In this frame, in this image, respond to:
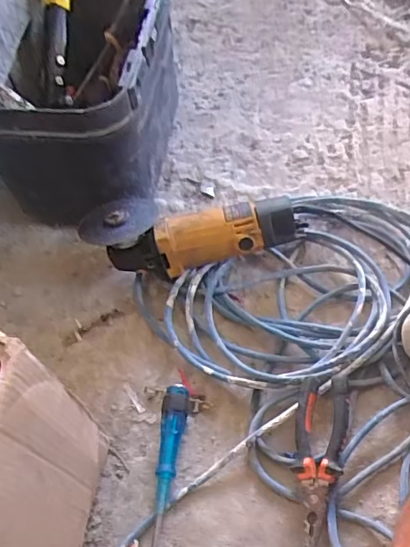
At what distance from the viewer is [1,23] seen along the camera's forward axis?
0.751 m

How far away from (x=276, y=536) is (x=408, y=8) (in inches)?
39.09

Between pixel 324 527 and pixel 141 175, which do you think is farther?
pixel 141 175

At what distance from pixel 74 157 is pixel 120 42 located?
0.215m

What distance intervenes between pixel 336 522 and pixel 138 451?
234 millimetres

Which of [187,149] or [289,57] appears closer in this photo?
[187,149]

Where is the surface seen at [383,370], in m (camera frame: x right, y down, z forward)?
(0.215, 0.116, 0.552)

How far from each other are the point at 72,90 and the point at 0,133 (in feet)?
0.741

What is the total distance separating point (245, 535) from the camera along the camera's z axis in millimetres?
454

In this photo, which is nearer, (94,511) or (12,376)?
(12,376)

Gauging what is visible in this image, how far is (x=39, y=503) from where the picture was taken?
14.79 inches

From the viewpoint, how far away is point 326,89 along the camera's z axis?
91.0cm

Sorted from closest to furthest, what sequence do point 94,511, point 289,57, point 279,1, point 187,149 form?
point 94,511 < point 187,149 < point 289,57 < point 279,1

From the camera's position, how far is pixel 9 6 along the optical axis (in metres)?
0.778

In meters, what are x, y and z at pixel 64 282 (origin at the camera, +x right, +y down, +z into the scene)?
(-0.176, 0.024, 0.695)

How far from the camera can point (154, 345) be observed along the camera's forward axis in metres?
0.623

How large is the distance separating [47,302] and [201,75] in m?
0.493

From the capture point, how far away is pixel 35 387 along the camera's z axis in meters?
0.393

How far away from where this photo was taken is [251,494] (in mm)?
483

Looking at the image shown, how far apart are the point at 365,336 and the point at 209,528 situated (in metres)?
0.282

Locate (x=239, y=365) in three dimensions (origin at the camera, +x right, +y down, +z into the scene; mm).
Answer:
(42, 112, 572)

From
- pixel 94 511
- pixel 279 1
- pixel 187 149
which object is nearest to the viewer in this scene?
pixel 94 511

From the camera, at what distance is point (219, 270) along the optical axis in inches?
26.09
